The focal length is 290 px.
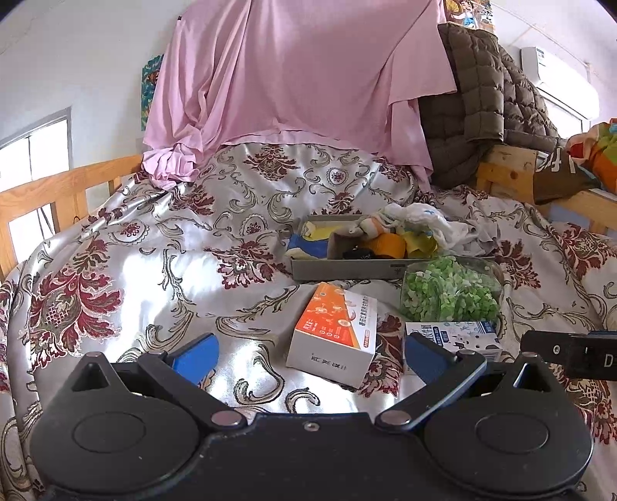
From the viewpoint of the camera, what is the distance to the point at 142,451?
4.4 centimetres

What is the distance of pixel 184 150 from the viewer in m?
0.87

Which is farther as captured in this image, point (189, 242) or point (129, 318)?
point (189, 242)

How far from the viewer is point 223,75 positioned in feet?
2.99

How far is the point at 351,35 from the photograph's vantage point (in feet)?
2.98

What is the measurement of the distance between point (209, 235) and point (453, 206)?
0.60m

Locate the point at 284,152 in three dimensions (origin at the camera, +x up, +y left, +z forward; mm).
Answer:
(329, 79, 792)

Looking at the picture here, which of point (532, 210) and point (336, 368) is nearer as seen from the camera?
point (336, 368)

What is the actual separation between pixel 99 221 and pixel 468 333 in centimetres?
56.6

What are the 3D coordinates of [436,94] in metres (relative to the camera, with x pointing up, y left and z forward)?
(0.545, -0.397, 0.737)

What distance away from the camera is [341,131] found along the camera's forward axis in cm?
103.5

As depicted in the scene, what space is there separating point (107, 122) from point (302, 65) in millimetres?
936

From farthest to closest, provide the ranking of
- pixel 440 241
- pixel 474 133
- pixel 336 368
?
pixel 474 133
pixel 440 241
pixel 336 368

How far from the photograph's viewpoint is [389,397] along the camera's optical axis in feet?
0.74

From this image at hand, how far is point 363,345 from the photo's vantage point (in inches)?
9.51

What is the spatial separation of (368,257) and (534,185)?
19.61 inches

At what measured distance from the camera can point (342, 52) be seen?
93.4 centimetres

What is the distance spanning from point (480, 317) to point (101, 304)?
42.7cm

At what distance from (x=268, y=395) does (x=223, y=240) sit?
1.210ft

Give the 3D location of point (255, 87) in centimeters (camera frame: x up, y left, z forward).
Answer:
(68.8, 21.7, 94.6)

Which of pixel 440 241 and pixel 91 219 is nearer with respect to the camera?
pixel 440 241

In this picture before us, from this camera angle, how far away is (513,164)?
2.042ft

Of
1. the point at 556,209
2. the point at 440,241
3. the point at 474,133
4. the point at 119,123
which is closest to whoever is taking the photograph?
the point at 440,241
